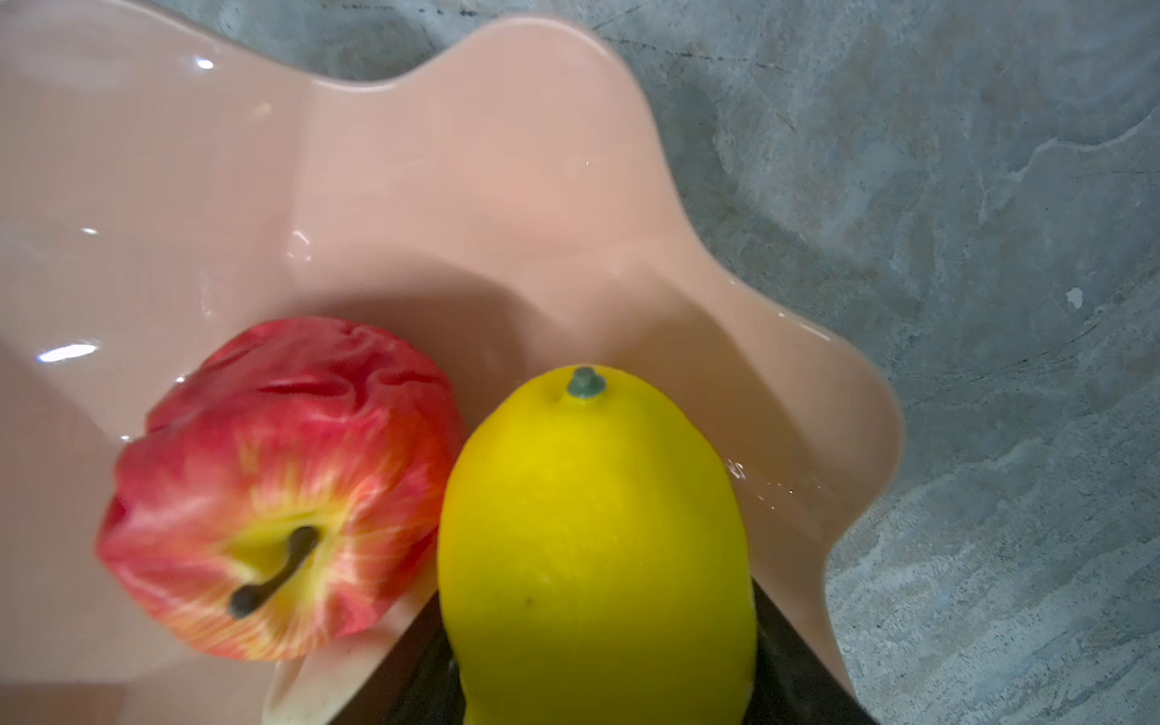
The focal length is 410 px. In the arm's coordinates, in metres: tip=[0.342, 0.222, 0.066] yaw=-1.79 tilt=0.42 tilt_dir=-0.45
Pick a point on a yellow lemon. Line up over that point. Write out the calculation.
Yellow lemon: at (598, 595)
Going straight down, the gripper lands at: (575, 490)
Offset right in the picture: about -0.002 m
Offset up in the picture: about 0.020 m (measured in the arm's xy plane; from this camera angle, the point appears below the landing spot)
Picture right, in the arm's axes = (cos(yaw), sin(yaw)) = (cos(-1.79), sin(-1.79)) = (-0.217, -0.976)
Picture up, in the arm's axes = (-sin(yaw), cos(yaw)) = (0.976, -0.217)
Move = offset right * picture right + offset up * picture up = -0.002 * (-0.217, -0.976) + 0.020 * (0.976, -0.217) = (0.020, -0.002) m
Target = tip + move = (0.342, 0.222) + (0.020, -0.002) = (0.362, 0.220) m
Distance to move = sqrt(0.020^2 + (-0.002)^2) = 0.02010 m
Lined up to begin with (within 0.02 m)? 0.02010 >= 0.02, so no
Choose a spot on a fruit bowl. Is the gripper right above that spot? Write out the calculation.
Fruit bowl: at (457, 205)
Going straight down, the gripper lands at: (575, 490)
Offset right in the picture: about -0.033 m
Offset up in the picture: about 0.087 m
Picture right, in the arm's axes = (cos(yaw), sin(yaw)) = (cos(-1.79), sin(-1.79)) = (-0.217, -0.976)
Picture up, in the arm's axes = (-sin(yaw), cos(yaw)) = (0.976, -0.217)
Move = offset right * picture right + offset up * picture up = -0.033 * (-0.217, -0.976) + 0.087 * (0.976, -0.217) = (0.092, 0.013) m
Target = tip + move = (0.342, 0.222) + (0.092, 0.013) = (0.434, 0.235) m
Distance to move = sqrt(0.092^2 + 0.013^2) = 0.093 m
Lined up (within 0.02 m)? 0.093 >= 0.02, so no
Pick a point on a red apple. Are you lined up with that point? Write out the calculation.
Red apple: at (267, 534)
Going straight down, the gripper lands at: (575, 490)
Offset right in the picture: about -0.062 m
Offset up in the picture: about 0.020 m (measured in the arm's xy plane; from this camera angle, the point appears below the landing spot)
Picture right, in the arm's axes = (cos(yaw), sin(yaw)) = (cos(-1.79), sin(-1.79)) = (-0.217, -0.976)
Picture up, in the arm's axes = (-sin(yaw), cos(yaw)) = (0.976, -0.217)
Move = offset right * picture right + offset up * picture up = -0.062 * (-0.217, -0.976) + 0.020 * (0.976, -0.217) = (0.033, 0.056) m
Target = tip + move = (0.342, 0.222) + (0.033, 0.056) = (0.375, 0.278) m
Distance to move = sqrt(0.033^2 + 0.056^2) = 0.065 m
Lined up (within 0.02 m)? 0.065 >= 0.02, so no
